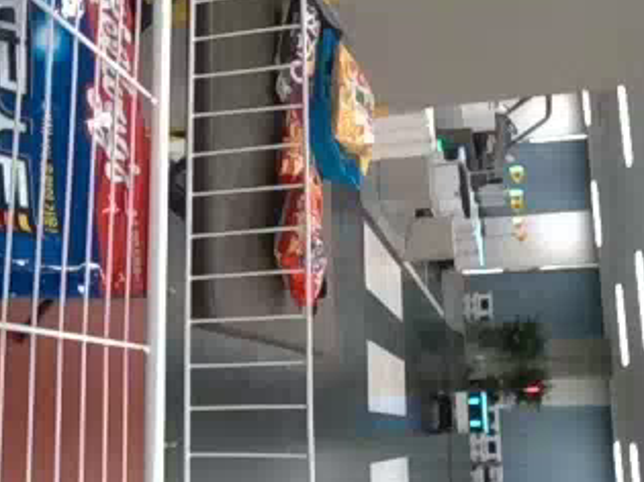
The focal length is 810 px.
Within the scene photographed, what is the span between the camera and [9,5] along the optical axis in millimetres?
443

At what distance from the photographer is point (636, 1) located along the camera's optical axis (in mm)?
1814

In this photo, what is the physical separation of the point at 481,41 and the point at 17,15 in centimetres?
165.4

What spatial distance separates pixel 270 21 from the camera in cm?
144.0

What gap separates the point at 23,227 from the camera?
1.460ft

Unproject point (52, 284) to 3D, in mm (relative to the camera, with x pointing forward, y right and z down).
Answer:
(460, -156, 25)

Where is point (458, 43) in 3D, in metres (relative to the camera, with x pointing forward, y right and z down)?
(1.968, 0.330, -0.479)

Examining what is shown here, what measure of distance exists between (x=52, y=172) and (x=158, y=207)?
7.2cm

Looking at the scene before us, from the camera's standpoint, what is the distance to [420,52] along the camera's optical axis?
1.991 meters

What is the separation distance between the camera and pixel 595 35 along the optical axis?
194.1 cm

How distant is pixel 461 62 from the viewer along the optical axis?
2.037 m

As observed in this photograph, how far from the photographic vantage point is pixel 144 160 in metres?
0.514

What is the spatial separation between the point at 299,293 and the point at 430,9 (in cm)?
80.2

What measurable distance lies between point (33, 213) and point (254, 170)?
835 millimetres

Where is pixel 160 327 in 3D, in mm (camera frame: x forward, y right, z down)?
(503, -101, 55)

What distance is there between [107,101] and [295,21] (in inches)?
41.24

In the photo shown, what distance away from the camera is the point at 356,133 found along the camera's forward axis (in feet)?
5.157
